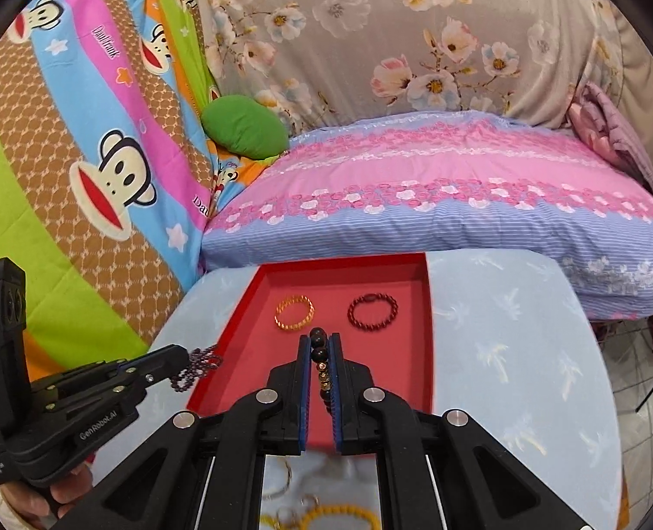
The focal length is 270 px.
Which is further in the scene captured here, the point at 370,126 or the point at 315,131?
the point at 315,131

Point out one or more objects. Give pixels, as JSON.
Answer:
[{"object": "yellow bead bracelet", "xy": [340, 528]}]

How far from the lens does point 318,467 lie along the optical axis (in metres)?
0.199

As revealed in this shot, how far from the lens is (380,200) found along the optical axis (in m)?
0.495

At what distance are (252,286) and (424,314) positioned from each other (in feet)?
0.770

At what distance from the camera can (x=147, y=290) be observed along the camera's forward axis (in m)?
0.408

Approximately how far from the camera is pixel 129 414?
3.55 inches

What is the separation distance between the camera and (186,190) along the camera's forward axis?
55.4cm

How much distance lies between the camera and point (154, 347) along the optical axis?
383 mm

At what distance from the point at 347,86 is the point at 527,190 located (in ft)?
2.740

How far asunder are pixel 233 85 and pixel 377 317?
1.081 meters

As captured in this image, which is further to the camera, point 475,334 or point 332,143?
point 332,143

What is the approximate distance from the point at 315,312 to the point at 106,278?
1.190ft

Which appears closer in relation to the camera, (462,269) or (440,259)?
(462,269)

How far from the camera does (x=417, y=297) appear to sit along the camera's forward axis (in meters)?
0.333

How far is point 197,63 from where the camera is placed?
722mm

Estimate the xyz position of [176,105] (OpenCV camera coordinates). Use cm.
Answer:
(-40.0, -43.9, 54.9)

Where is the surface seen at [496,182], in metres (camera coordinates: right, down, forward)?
(0.351, -0.175, 0.458)
